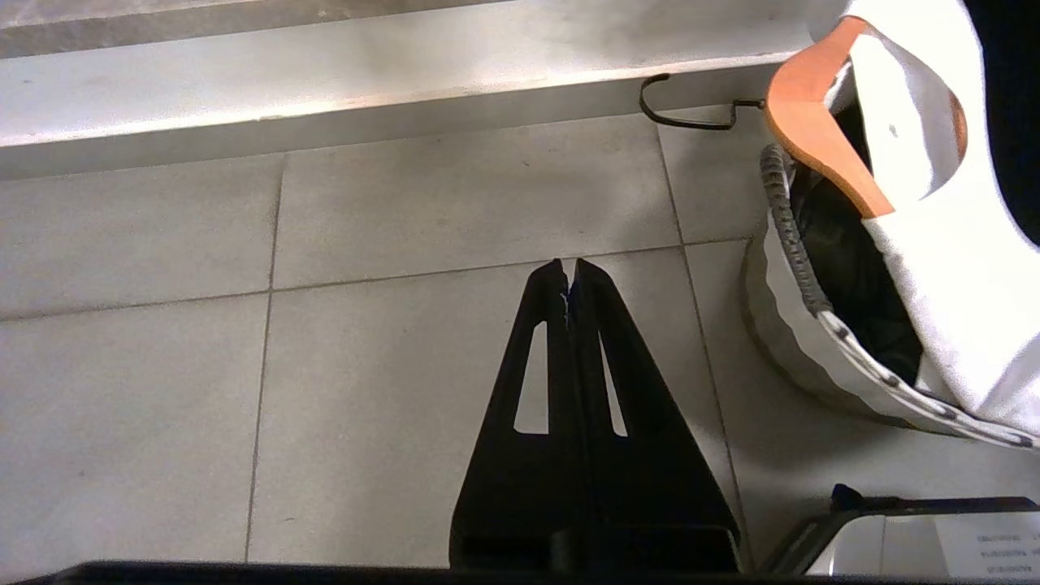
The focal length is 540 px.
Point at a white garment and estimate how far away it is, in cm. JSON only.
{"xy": [962, 258], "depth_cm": 38.1}
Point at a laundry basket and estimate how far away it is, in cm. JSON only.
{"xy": [796, 299], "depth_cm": 40.8}
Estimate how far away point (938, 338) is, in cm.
37.3
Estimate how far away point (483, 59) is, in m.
0.706
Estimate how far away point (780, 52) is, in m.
0.744
